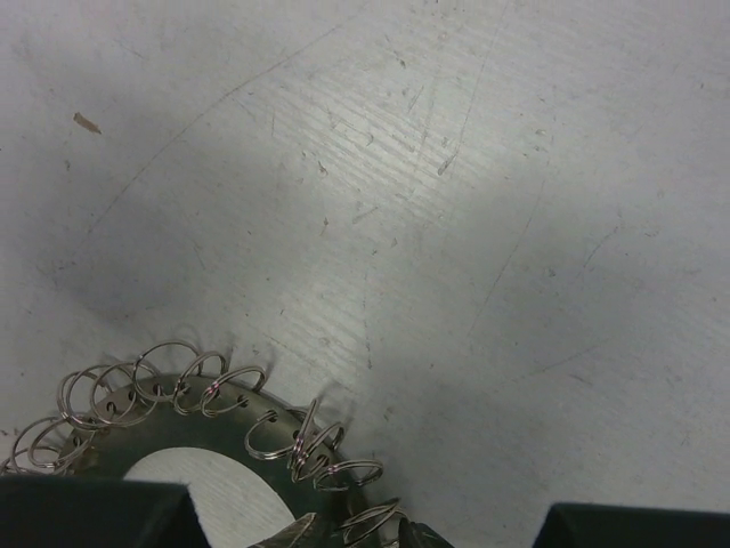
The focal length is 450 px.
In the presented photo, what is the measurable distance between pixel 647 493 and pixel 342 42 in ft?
0.501

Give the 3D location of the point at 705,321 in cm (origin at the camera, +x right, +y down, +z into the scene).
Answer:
(8.8, 1.3, 11.4)

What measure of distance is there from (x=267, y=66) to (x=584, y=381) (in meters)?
0.126

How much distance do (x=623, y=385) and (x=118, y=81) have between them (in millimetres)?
174

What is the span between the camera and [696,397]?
0.389 ft

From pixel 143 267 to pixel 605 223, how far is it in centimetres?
14.3

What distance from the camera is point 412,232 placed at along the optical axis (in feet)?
0.416

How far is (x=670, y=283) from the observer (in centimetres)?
11.4

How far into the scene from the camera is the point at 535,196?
0.383 feet

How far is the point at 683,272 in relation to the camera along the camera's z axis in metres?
0.112

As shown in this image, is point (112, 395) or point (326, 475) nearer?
point (326, 475)

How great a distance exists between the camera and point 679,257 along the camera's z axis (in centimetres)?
11.2

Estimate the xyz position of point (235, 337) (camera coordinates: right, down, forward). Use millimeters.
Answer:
(-43, 22, 150)

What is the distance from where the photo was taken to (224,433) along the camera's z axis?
0.521 ft

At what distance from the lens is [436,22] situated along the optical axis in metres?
0.113

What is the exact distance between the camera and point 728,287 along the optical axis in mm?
111

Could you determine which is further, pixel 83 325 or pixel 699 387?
pixel 83 325

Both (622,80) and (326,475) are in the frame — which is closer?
(622,80)

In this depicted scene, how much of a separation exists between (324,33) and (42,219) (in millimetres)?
120

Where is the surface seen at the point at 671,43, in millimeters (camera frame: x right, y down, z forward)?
(71, -52, 102)

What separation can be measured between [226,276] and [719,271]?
0.137m

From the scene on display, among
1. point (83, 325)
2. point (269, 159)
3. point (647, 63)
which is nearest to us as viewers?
point (647, 63)

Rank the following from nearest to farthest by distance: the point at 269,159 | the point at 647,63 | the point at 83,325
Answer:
1. the point at 647,63
2. the point at 269,159
3. the point at 83,325
